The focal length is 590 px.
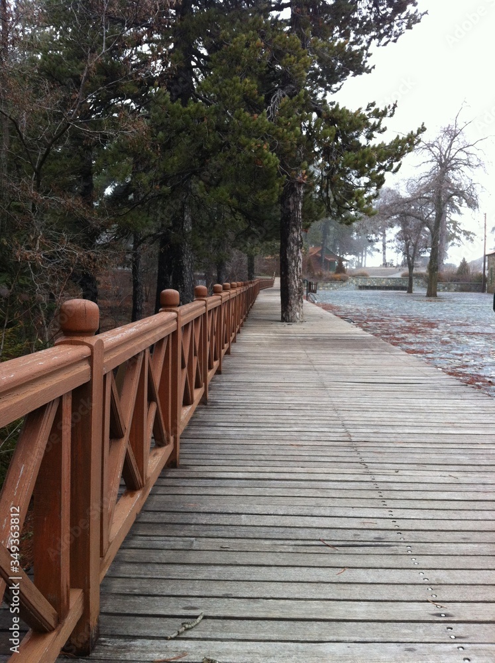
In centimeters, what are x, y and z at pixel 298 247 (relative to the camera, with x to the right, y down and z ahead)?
(122, -200, 1402)

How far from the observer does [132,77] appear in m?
12.6

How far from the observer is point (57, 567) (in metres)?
1.67

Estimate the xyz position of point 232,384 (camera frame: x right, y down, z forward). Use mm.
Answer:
(-177, 612, 6820)

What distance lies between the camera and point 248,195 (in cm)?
1249

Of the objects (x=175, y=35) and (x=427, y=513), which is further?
(x=175, y=35)

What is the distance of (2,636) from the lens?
6.73 ft

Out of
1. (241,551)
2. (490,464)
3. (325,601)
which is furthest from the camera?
(490,464)

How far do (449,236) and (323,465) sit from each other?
71.9m

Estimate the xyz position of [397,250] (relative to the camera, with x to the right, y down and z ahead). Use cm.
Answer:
(1537, -823, 6000)

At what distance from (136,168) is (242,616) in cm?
1171

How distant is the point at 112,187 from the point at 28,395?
2372cm

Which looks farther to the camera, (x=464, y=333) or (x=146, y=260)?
(x=146, y=260)

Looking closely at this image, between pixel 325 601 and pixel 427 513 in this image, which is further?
pixel 427 513

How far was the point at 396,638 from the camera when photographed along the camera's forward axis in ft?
6.87

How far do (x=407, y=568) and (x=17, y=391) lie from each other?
199 centimetres

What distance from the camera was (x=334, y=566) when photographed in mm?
2609

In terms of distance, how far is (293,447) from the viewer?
4.39 m

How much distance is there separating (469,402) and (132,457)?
429 centimetres

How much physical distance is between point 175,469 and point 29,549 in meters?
1.02

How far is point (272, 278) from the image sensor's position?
5334 centimetres

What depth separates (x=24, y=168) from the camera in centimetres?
1206

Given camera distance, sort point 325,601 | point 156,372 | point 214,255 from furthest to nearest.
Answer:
point 214,255, point 156,372, point 325,601
